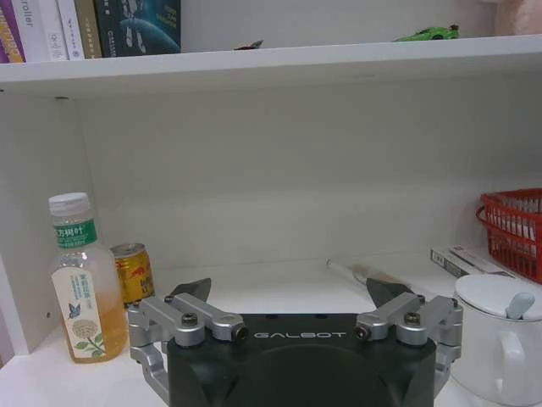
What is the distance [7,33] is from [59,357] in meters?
0.394

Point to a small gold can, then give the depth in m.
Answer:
(133, 273), 0.501 m

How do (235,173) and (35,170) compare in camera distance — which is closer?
(35,170)

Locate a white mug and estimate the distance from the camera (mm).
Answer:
(494,334), 302 mm

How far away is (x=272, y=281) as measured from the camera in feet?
1.911

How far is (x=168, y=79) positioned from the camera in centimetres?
39.1

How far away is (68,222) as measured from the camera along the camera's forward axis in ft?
1.210

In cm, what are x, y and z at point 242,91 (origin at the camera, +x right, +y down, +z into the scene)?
(-5.3, -20.2, 57.5)

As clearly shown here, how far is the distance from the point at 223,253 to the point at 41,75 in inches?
16.23

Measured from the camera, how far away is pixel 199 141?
595 mm

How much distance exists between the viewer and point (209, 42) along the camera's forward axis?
1.822ft

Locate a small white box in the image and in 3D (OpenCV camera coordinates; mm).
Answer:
(471, 261), at (337, 91, 563)

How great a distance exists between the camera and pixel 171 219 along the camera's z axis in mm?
632

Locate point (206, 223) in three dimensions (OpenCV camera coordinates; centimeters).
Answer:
(-12.7, 2.9, 63.6)

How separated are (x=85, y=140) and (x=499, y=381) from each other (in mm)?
671

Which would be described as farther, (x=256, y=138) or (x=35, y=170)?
(x=256, y=138)

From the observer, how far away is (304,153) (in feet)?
1.995

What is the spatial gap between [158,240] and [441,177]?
0.554 meters

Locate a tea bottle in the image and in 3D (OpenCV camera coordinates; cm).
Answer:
(82, 276), at (-21.4, 7.7, 37.2)

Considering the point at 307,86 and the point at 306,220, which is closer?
the point at 307,86

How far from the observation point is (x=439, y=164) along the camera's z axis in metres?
0.622
